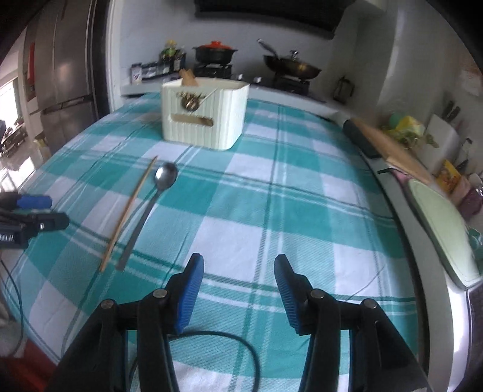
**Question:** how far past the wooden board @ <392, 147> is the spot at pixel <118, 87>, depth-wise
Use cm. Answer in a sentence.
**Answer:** Behind the wooden board @ <392, 147>, at a greater camera distance, sits the spot at pixel <118, 87>, by 24.5 cm.

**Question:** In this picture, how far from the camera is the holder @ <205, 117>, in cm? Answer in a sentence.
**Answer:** In this image, the depth of the holder @ <205, 117> is roughly 31.2 cm.

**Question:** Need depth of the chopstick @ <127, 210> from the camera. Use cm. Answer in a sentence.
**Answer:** From the lens, the chopstick @ <127, 210> is about 22.3 cm away.

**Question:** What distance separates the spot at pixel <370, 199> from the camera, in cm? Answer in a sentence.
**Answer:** In this image, the depth of the spot at pixel <370, 199> is roughly 31.7 cm.

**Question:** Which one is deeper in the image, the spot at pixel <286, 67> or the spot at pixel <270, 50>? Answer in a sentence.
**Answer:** For the spot at pixel <270, 50> versus the spot at pixel <286, 67>, the deeper object is the spot at pixel <286, 67>.

